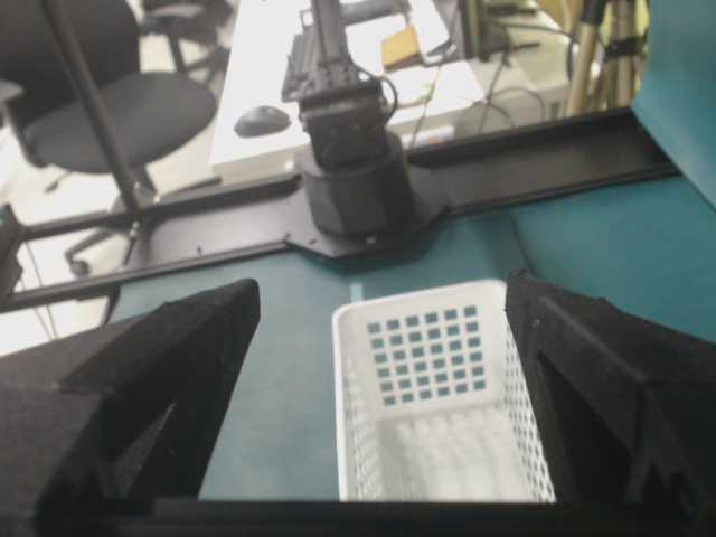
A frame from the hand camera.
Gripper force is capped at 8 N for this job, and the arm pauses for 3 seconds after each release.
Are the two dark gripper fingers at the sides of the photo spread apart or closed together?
spread apart
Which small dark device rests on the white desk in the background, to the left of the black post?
a computer mouse
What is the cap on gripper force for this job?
8 N
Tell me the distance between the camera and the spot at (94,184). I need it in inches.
95.5 inches
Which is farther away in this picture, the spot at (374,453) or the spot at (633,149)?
the spot at (633,149)
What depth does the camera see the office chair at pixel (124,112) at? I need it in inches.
84.9 inches
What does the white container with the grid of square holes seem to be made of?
plastic
